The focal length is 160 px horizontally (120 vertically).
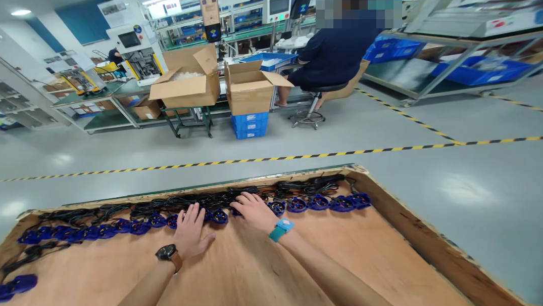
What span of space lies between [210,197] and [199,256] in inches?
8.44

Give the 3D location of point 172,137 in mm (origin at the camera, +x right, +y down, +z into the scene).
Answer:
(-1297, -292, 1907)

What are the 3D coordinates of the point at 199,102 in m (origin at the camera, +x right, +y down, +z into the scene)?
(-0.653, -0.668, 1.442)

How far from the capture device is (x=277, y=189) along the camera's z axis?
0.60 m

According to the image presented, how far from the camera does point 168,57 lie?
1.37 metres

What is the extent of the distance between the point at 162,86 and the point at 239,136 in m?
1.13

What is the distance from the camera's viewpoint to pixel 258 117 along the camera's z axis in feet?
5.83

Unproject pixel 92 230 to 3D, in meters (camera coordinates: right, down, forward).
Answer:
(-0.563, 0.352, 0.348)

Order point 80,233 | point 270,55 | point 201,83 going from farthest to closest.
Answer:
point 270,55 > point 201,83 > point 80,233

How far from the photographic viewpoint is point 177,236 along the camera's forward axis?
37.7 centimetres

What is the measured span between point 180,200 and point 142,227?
0.530ft

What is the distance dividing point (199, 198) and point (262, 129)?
160.2cm

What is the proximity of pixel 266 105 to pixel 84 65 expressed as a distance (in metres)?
2.26

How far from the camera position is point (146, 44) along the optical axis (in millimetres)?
1352

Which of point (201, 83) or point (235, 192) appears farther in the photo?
point (201, 83)

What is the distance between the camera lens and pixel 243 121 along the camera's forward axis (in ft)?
5.72

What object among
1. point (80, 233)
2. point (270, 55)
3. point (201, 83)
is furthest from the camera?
point (270, 55)

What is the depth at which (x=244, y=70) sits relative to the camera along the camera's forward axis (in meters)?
1.67

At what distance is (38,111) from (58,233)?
3.97 meters

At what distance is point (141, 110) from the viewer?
1.82 m

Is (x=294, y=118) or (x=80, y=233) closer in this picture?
(x=80, y=233)

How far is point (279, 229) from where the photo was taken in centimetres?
39.9

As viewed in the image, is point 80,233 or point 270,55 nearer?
point 80,233
